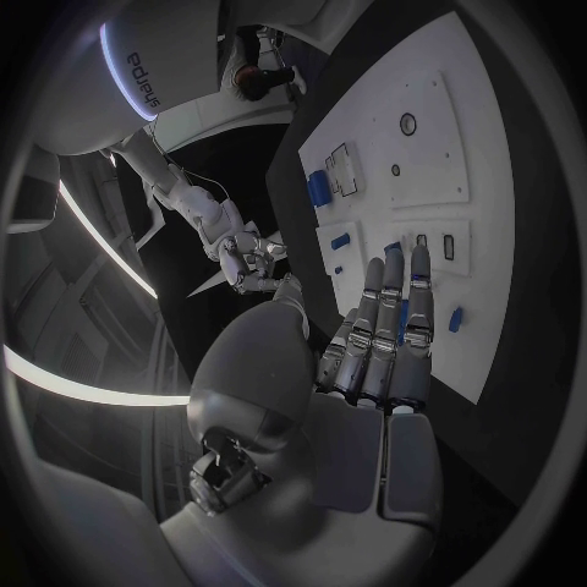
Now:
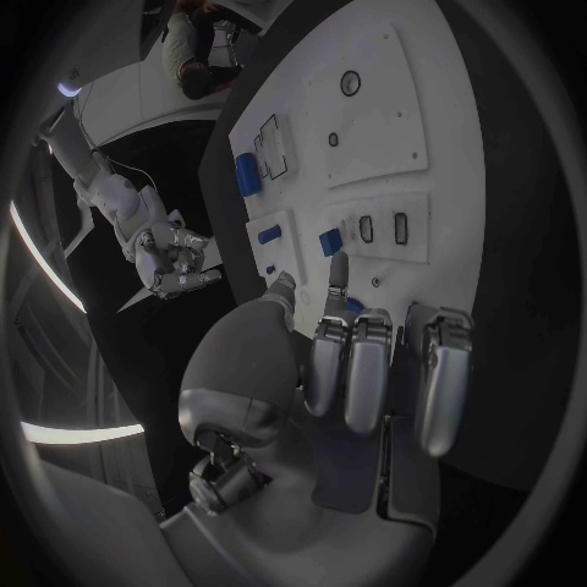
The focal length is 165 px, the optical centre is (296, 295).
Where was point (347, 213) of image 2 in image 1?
[407, 230]
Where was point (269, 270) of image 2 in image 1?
[337, 270]
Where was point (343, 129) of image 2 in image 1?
[403, 162]
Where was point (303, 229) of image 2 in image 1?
[370, 239]
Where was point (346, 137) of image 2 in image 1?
[406, 169]
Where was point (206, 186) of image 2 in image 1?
[273, 191]
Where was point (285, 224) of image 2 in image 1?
[354, 233]
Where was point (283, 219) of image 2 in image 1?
[351, 229]
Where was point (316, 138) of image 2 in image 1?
[380, 167]
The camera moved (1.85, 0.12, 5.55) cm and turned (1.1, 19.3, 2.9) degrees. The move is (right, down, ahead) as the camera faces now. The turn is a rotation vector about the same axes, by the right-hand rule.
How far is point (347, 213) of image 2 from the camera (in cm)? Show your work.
Match in image 1: (407, 230)
Lens distortion: too large to triangulate
Depth by eye ~ 16.0 cm
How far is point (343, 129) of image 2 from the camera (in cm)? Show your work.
Match in image 1: (403, 162)
Lens distortion: too large to triangulate
Depth by eye ~ 12.3 cm
